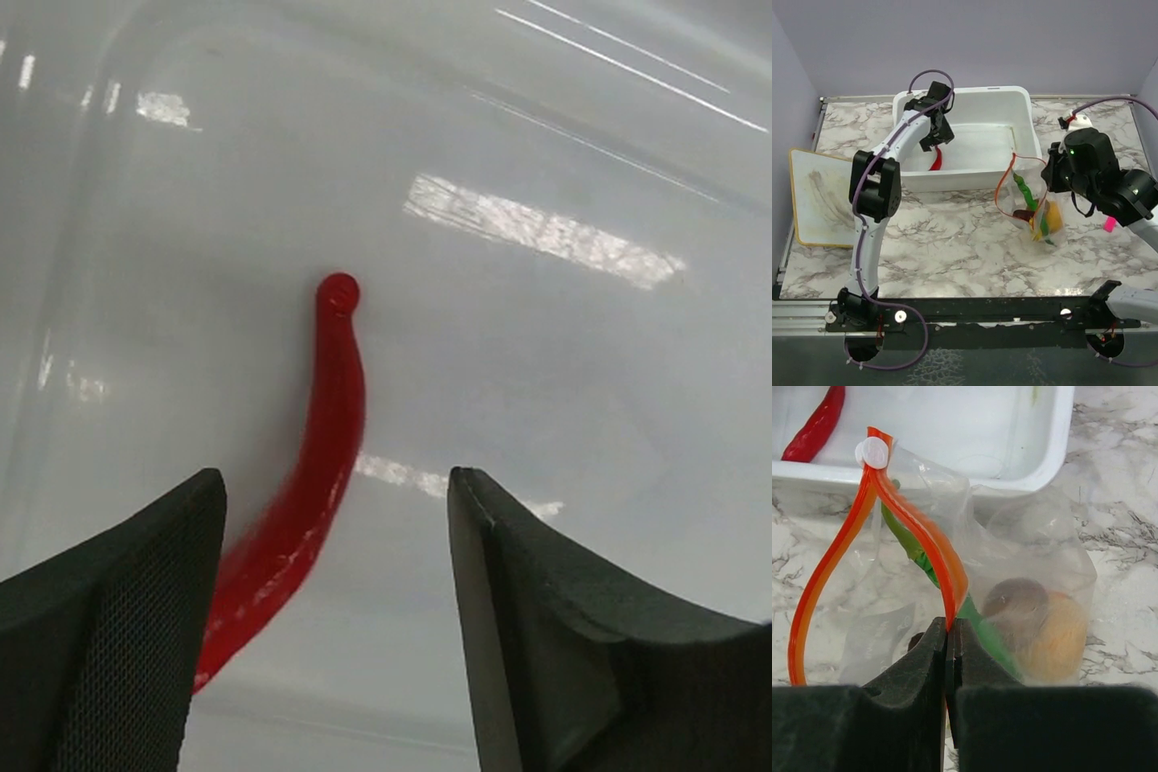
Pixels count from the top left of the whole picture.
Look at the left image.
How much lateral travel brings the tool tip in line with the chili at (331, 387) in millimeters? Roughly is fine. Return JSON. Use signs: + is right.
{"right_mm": -2}
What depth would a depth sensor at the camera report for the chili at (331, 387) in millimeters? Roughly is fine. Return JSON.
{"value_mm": 180}
